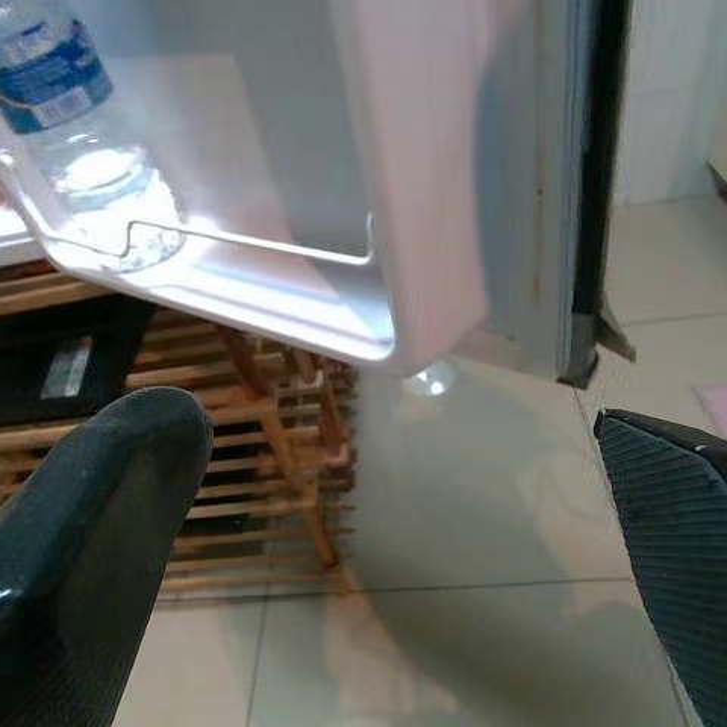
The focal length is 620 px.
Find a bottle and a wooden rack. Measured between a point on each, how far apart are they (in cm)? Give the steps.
Bottle: at (28, 49), depth: about 31.1 cm
Wooden rack: at (276, 400), depth: about 68.6 cm
Gap in the image plane: about 22.0 cm
Depth gap = 68.6 - 31.1 = 37.5 cm
Total distance = sqrt(gap in the image plane^2 + depth gap^2) = sqrt(22.0^2 + 37.5^2) = 43.5 cm
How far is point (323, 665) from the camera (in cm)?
85.1
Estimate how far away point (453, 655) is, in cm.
84.2
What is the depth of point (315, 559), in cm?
93.4
